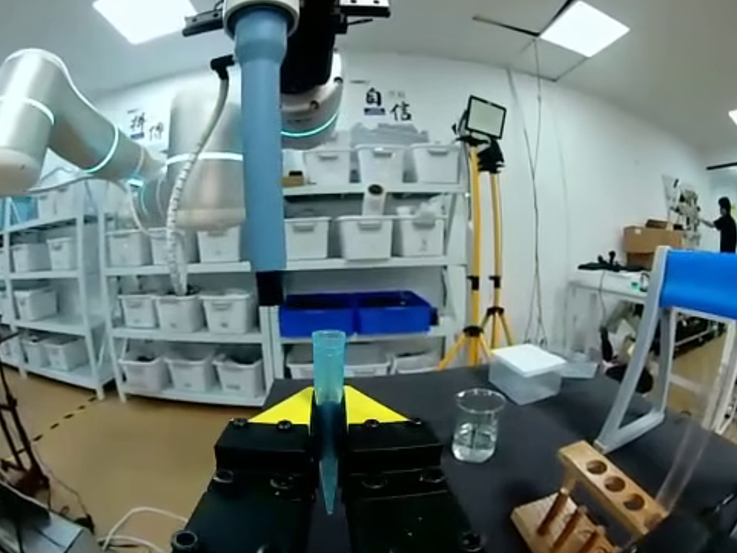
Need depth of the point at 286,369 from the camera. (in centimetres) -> 188.7 cm
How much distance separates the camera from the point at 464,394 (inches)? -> 15.7 in
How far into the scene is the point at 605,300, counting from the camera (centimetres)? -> 244.2 cm
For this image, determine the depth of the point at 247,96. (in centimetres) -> 7.8 cm
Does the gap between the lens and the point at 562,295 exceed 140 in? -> no
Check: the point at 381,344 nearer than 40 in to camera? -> no
